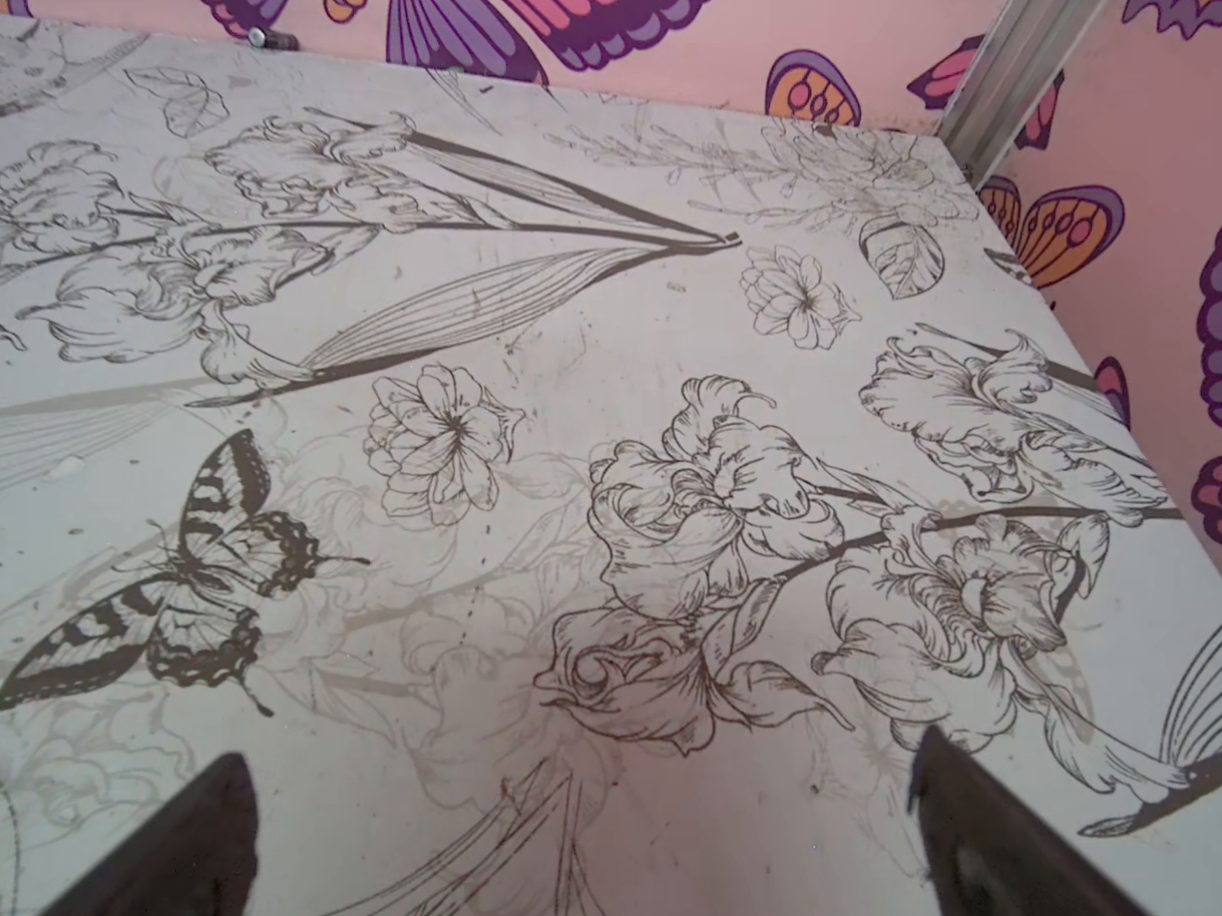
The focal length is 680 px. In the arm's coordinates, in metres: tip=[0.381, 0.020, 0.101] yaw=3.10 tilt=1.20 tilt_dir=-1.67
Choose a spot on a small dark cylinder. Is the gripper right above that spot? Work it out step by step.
Small dark cylinder: pixel (270, 37)
Where the gripper would land: (523, 900)
Error right in the picture ≈ -0.174 m
Error up in the picture ≈ 0.400 m
Picture right, in the arm's axes = (cos(yaw), sin(yaw)) = (cos(3.10), sin(3.10)) = (-0.999, 0.042)
Picture up, in the arm's axes = (-sin(yaw), cos(yaw)) = (-0.042, -0.999)
Move = error right × picture right + error up × picture up = -0.174 × (-0.999, 0.042) + 0.400 × (-0.042, -0.999) = (0.157, -0.407) m
Target = tip + move = (0.381, 0.020) + (0.157, -0.407) = (0.538, -0.387) m
Distance to move = √(0.157² + (-0.407)²) = 0.436 m
Lined up (within 0.02 m)? 0.436 ≥ 0.02, so no
